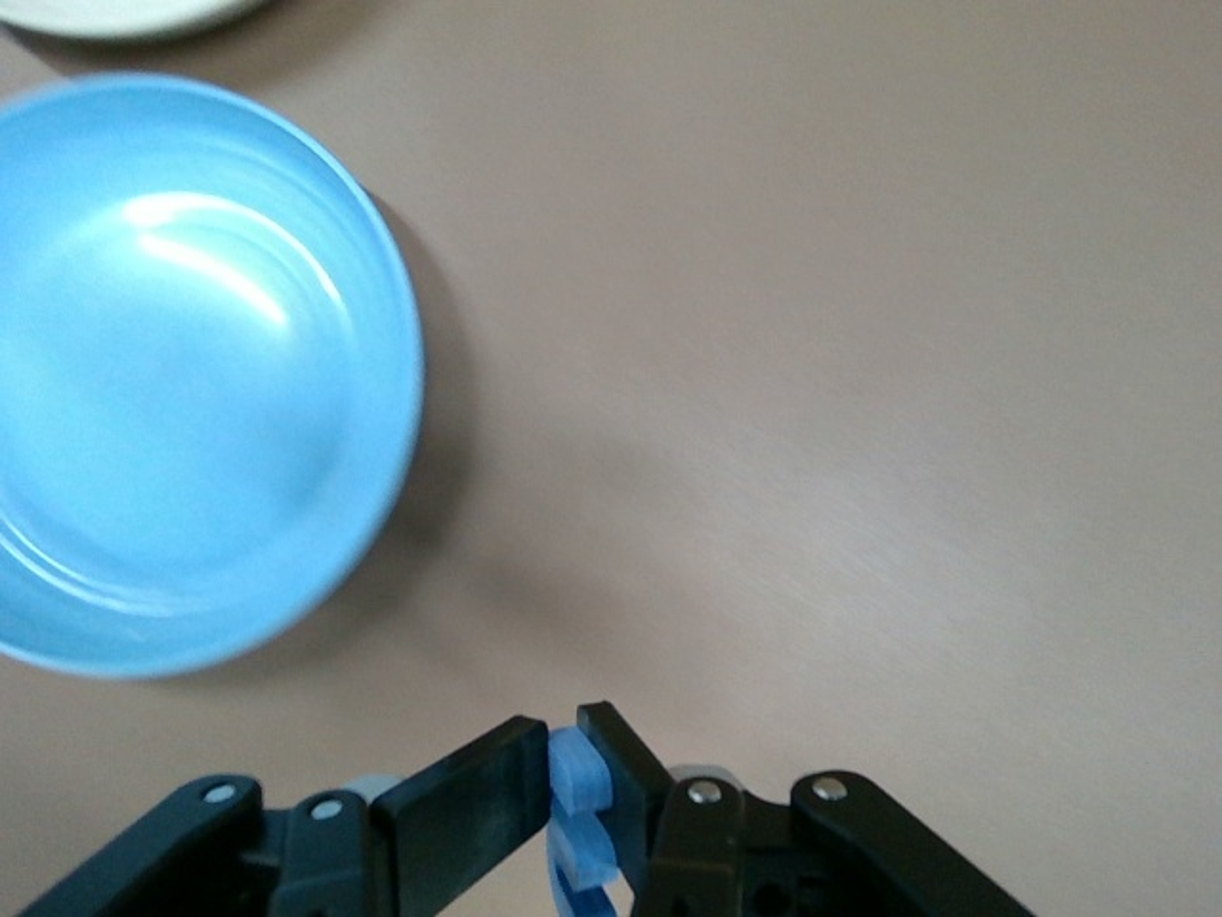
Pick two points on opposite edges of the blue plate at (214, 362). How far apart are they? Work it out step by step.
Real span ≈ 18.9 cm
Edges: (211, 88), (211, 661)
Span in the image = 661 - 88 = 573 px
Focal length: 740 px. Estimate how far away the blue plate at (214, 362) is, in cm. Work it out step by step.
Depth = focal length * real span / span in the image = 740 * 18.9 / 573 = 24.4 cm
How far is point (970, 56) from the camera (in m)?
0.26
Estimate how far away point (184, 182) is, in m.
0.26
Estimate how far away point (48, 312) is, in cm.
26.1
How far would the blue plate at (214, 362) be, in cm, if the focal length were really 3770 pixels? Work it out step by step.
Depth = focal length * real span / span in the image = 3770 * 18.9 / 573 = 124.4 cm
